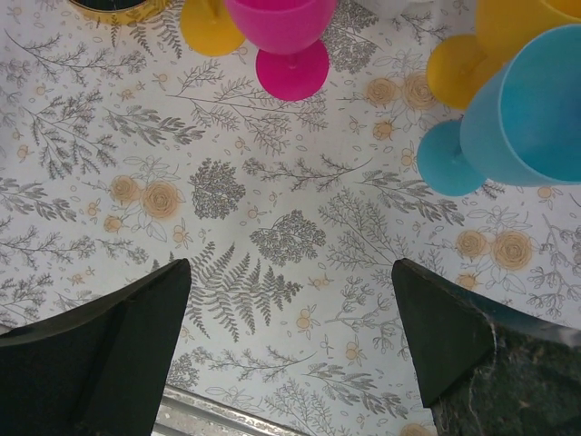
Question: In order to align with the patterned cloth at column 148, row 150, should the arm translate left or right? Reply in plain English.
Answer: Left, that's it.

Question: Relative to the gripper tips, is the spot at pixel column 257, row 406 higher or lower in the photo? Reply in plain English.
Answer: In the photo, the spot at pixel column 257, row 406 appears lower than the gripper tips.

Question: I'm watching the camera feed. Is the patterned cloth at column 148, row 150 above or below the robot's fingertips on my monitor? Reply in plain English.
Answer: In the frame, the patterned cloth at column 148, row 150 is above the robot's fingertips.

